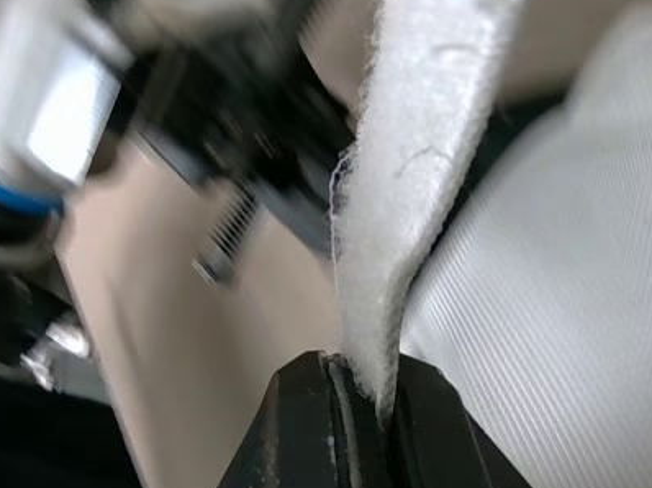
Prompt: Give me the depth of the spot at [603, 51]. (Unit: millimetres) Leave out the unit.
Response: 162

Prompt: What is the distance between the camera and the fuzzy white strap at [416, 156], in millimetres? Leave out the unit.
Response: 67

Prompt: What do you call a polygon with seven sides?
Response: A heptagon

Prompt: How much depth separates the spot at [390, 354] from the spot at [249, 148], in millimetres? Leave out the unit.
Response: 110

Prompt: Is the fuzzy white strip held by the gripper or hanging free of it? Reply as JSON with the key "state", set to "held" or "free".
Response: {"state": "held"}

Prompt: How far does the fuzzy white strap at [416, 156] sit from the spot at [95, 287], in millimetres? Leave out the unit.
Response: 378

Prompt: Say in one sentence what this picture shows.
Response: It is a close-up of a fuzzy white strip held at the tips of a dark gripper, with blurry mechanical parts and a pale ribbed surface around it.

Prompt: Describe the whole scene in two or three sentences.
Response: A fuzzy white strip of material runs down from the top of the photo to the dark gripper tips at the bottom. On the right is a pale, finely ribbed surface, and on the left are blurry black and metallic parts, including what looks like a screw or bolt. A smooth beige surface lies behind them.

